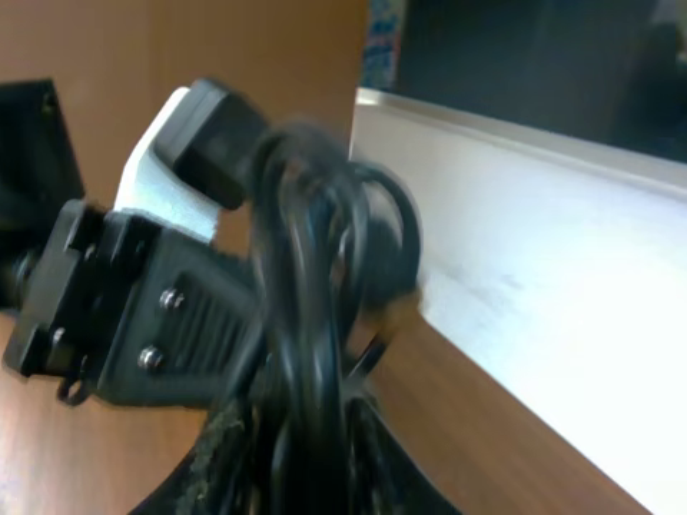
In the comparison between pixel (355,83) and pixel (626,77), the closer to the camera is pixel (626,77).
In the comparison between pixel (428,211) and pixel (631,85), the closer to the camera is pixel (631,85).
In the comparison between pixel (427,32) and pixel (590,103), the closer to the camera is pixel (590,103).
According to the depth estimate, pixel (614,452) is 63 centimeters from the camera.
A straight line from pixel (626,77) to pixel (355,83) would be 53 centimeters long.
